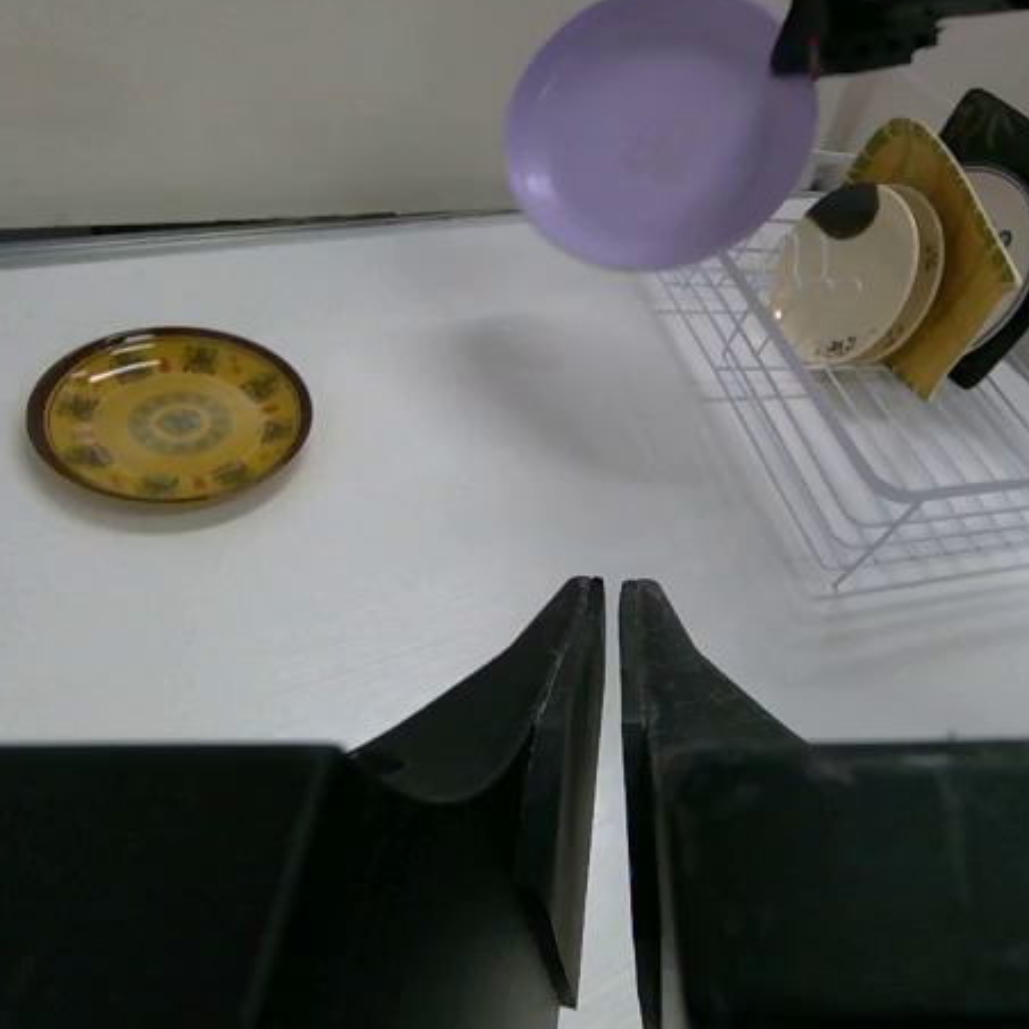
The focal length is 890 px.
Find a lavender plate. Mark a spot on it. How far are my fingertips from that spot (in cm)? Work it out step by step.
Where the fingertips would meet: pixel (608, 593), depth ≈ 14.9 cm
Lavender plate: pixel (654, 140), depth ≈ 54.1 cm
Ahead = object depth - fingertip depth = 54.1 - 14.9 = 39.2 cm
Right of the fingertips ≈ 1.2 cm
Down from the fingertips ≈ -23.3 cm
Distance = √(ahead² + right² + down²) = √(39.2² + 1.2² + (-23.3)²) = 45.6 cm
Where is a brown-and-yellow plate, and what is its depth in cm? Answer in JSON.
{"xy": [165, 415], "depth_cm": 51.7}
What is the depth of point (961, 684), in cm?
55.4
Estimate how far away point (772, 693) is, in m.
0.508
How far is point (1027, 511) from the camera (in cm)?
69.4
